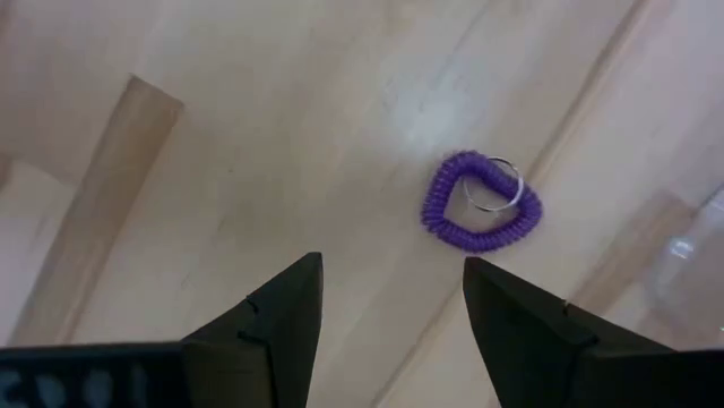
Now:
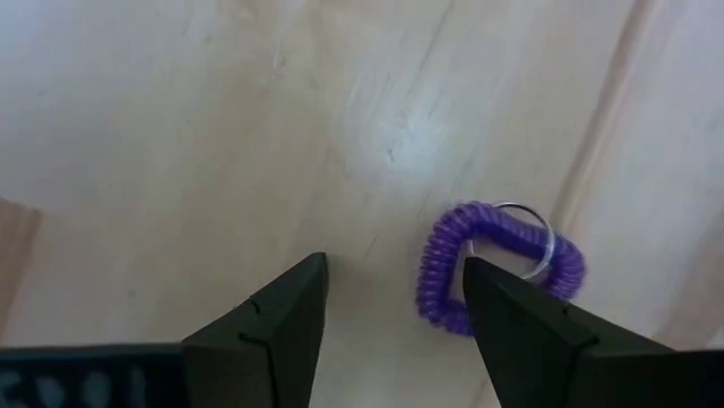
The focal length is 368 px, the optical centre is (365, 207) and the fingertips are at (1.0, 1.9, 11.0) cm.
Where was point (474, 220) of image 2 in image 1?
[470, 163]
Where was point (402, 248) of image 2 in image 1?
[416, 176]
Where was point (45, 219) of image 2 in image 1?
[186, 110]
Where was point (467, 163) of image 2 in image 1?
[473, 124]
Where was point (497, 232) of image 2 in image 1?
[485, 175]
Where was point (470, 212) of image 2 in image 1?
[469, 157]
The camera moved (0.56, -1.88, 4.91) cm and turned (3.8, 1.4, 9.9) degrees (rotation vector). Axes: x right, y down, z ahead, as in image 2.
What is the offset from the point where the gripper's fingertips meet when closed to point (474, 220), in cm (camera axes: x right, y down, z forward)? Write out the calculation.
In image 1: (470, 163)
Lens distortion: small
Without the rotation = (470, 163) rotated by (-3.8, -1.4, -9.9) degrees = (453, 171)
Shift in y = 171 - 220 = -49 px
Pixels from centre = 171 - 207 = -36 px
Depth = (focal length * move down - pixels from centre * move ahead) / shift = (368 * (-1.88) - (-36) * 4.91) / (-49) = (-691.84 - (-176.76)) / (-49) = -515.08 / (-49) = 10.5 cm
Right of the camera = (x - centre x) * depth / focal length = (474 - 365) * 10.5 / 368 = 3.1 cm
Down from the camera = (y - centre y) * depth / focal length = (220 - 207) * 10.5 / 368 = 0.4 cm
From the fingertips = (right, down, depth) - fingertips = (3.1, 0.4, 10.5) - (1.0, 1.9, 11.0) = (2.1, -1.5, -0.5) cm
Between the fingers? maybe
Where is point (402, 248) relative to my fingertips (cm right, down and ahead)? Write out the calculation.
In image 1: (416, 176)
Lens distortion: small
Without the rotation = (416, 176) rotated by (-3.8, -1.4, -9.9) degrees = (403, 193)
Shift in y = 193 - 248 = -55 px
Pixels from centre = 193 - 207 = -14 px
Depth = (focal length * move down - pixels from centre * move ahead) / shift = (368 * (-1.88) - (-14) * 4.91) / (-55) = (-691.84 - (-68.74)) / (-55) = -623.1 / (-55) = 11.3 cm
Right of the camera = (x - centre x) * depth / focal length = (402 - 365) * 11.3 / 368 = 1.1 cm
Down from the camera = (y - centre y) * depth / focal length = (248 - 207) * 11.3 / 368 = 1.3 cm
From the fingertips = (right, down, depth) - fingertips = (1.1, 1.3, 11.3) - (1.0, 1.9, 11.0) = (0.1, -0.6, 0.3) cm
Between the fingers? maybe
